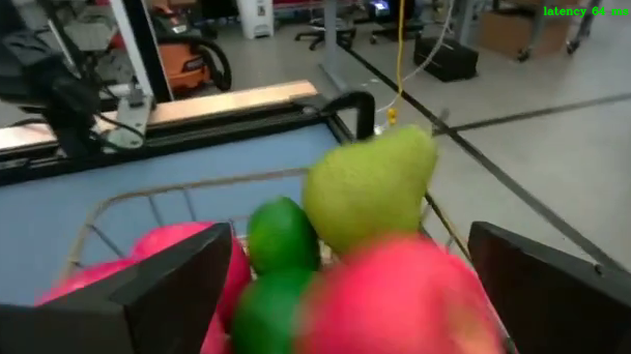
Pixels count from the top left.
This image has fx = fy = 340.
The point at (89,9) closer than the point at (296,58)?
yes
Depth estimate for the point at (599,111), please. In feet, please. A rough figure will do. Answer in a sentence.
Looking through the camera, the point at (599,111) is about 7 feet away.
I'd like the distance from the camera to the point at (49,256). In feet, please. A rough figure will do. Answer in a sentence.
Looking through the camera, the point at (49,256) is about 1 foot away.
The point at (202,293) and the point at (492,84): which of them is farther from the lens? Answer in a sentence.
Between the point at (492,84) and the point at (202,293), the one that lies farther from the camera is the point at (492,84).
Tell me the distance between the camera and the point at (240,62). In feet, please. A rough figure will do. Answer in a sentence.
From the viewpoint of this photo, the point at (240,62) is 10 feet away.
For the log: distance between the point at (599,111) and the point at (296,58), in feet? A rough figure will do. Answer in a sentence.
Taking depth into account, the point at (599,111) and the point at (296,58) are 7 feet apart.
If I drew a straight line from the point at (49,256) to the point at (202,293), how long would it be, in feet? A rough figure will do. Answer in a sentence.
The real-world distance between the point at (49,256) and the point at (202,293) is approximately 1 foot.
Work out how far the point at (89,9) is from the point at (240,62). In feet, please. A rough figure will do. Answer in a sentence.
Going straight from the point at (89,9) to the point at (240,62) covers 4 feet.
